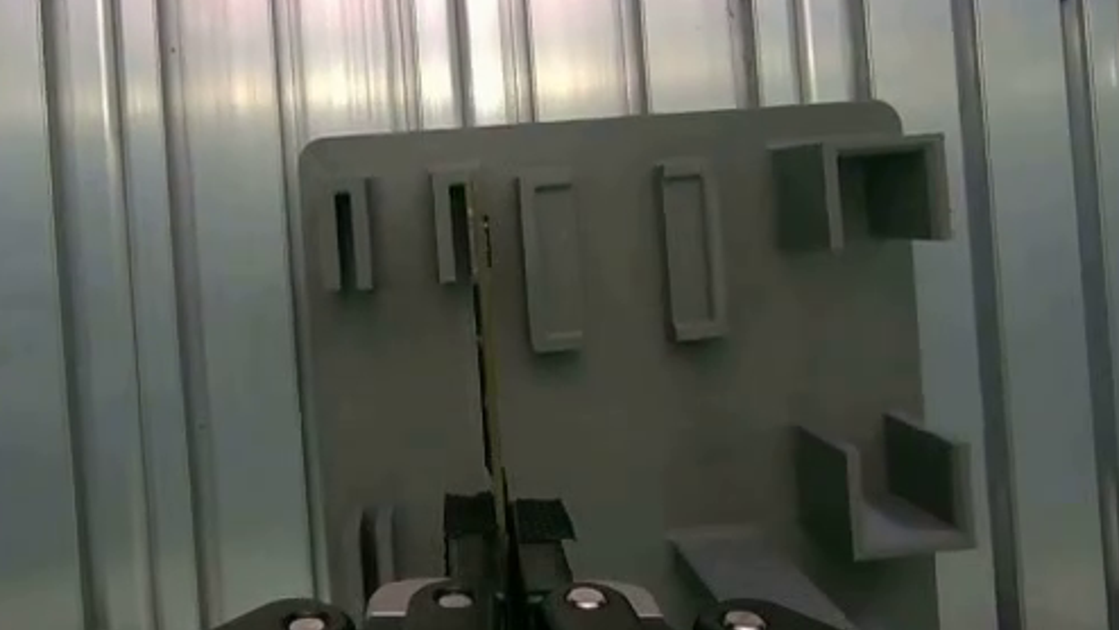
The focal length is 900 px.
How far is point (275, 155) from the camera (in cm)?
30.8
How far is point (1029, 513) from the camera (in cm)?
31.0
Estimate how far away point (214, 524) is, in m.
0.30
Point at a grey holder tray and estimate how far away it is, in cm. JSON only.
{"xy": [705, 329], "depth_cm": 29.1}
